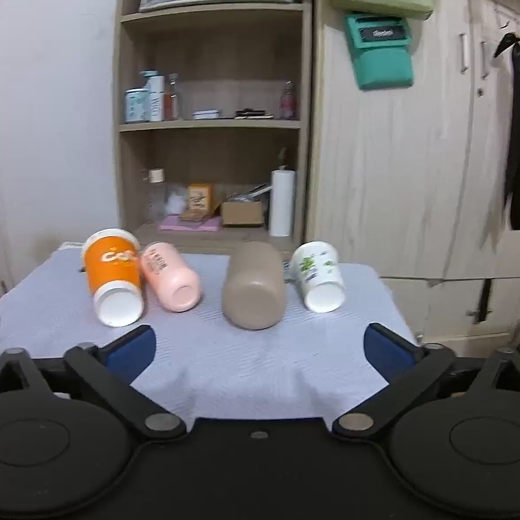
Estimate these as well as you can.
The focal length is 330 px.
### if the fingers only open to 10 cm, is the pink cup at <170, 278> too wide for them? Write 1 for yes and 0 for no.
0

### Given a maximum jaw aperture of 3 cm, is the taupe cup at <253, 287> narrow enough to be grasped between the jaws? Write 1 for yes and 0 for no.
0

### Is the white cup at <314, 261> narrow enough for a parallel gripper with a 3 cm stroke? Write 1 for yes and 0 for no.
0

### Moving the orange paper cup at <109, 253> toward the white cup at <314, 261>: is that a move to the left or to the right in this view?
right

### The white cup at <314, 261> is the destination. Which way should the pink cup at <170, 278> be pushed: left or right?
right

### The orange paper cup at <109, 253> stays where it is. Does the taupe cup at <253, 287> need to be moved left or right to reach it?
left

